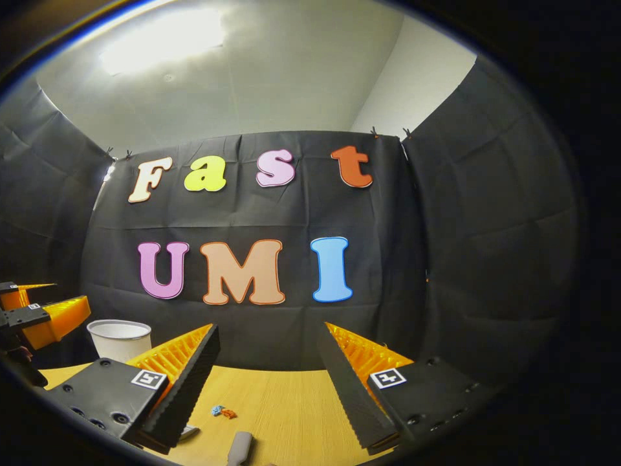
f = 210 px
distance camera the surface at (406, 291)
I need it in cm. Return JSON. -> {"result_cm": 81.9}
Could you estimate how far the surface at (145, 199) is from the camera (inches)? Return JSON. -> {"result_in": 31.9}
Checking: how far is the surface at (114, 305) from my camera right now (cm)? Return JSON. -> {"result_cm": 60.6}
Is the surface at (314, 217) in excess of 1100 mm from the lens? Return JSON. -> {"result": false}
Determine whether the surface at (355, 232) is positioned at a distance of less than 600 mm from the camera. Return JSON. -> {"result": false}
